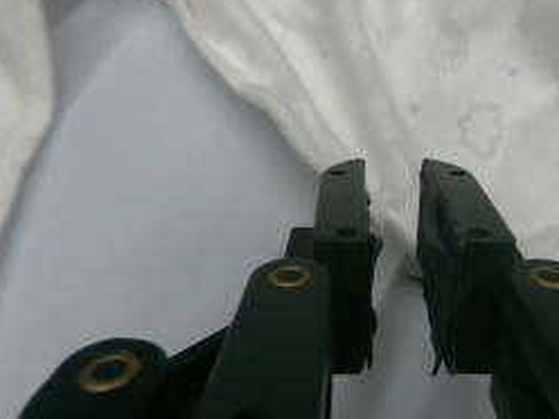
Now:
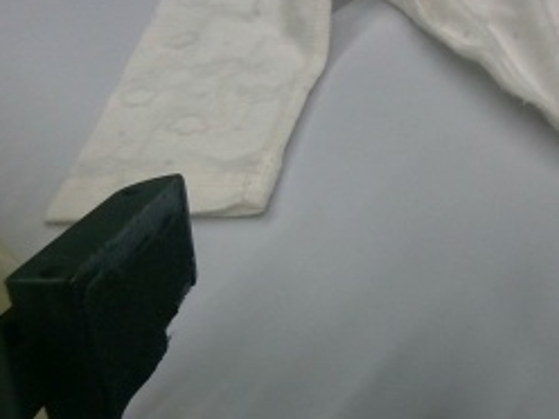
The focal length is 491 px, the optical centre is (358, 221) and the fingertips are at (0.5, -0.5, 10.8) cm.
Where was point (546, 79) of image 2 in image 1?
[360, 132]
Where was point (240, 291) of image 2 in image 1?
out of view
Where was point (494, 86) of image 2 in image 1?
[287, 148]
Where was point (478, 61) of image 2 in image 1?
[266, 112]
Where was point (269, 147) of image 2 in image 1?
out of view
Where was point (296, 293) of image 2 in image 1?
out of view
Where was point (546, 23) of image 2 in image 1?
[360, 43]
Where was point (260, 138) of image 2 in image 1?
out of view
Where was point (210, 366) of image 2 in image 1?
out of view
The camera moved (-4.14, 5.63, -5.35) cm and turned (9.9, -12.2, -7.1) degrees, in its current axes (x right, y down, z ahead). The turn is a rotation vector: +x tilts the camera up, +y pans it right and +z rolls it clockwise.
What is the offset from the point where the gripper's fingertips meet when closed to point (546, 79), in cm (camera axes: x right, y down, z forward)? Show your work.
In image 1: (360, 132)
Lens distortion: small
Without the rotation = (360, 132) rotated by (-9.9, 12.2, 7.1) degrees = (471, 224)
Parallax in y = 224 - 79 = 145 px
Pixels from centre = 224 - 221 = 3 px
Depth = (focal length * move down - pixels from centre * move ahead) / parallax = (491 * 5.63 - 3 * (-5.35)) / 145 = (2764.33 - (-16.05)) / 145 = 2780.38 / 145 = 19.2 cm
Right of the camera = (x - centre x) * depth / focal length = (546 - 358) * 19.2 / 491 = 7.4 cm
Down from the camera = (y - centre y) * depth / focal length = (79 - 221) * 19.2 / 491 = -5.6 cm
Offset = (right, down, depth) - fingertips = (7.4, -5.6, 19.2) - (0.5, -0.5, 10.8) = (6.9, -5.1, 8.4) cm
Would the fingertips close on that exact spot? no
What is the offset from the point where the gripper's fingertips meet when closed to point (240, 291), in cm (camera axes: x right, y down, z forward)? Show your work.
In image 1: out of view, so can't triangulate
Depth ≈ 15.5 cm
Right of the camera = (x - centre x) * depth / focal length = (240 - 358) * 15.5 / 491 = -3.7 cm
Down from the camera = (y - centre y) * depth / focal length = (291 - 221) * 15.5 / 491 = 2.2 cm
Offset = (right, down, depth) - fingertips = (-3.7, 2.2, 15.5) - (0.5, -0.5, 10.8) = (-4.2, 2.7, 4.7) cm
Would the fingertips close on that exact spot? no
